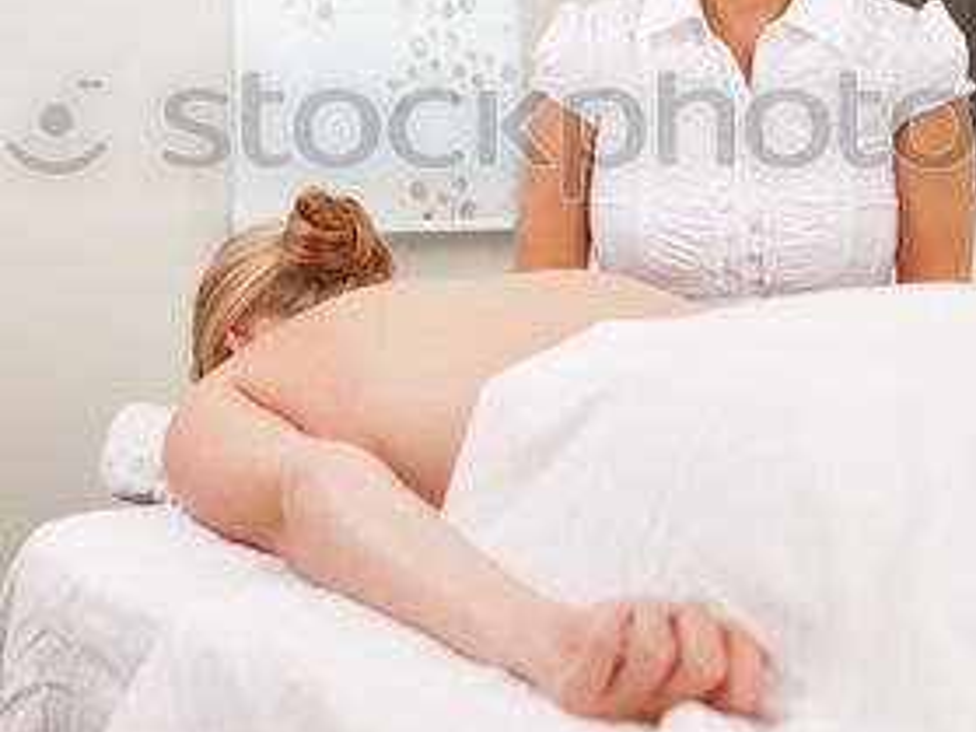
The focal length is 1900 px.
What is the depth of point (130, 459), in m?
1.821
